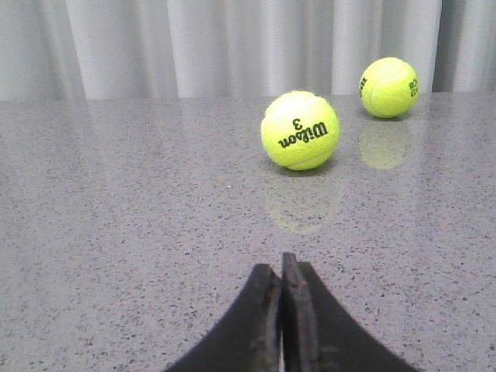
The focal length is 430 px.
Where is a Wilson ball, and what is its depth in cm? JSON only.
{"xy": [301, 130], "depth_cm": 35.6}
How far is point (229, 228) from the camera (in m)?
0.304
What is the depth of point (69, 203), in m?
0.352
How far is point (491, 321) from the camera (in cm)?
21.4
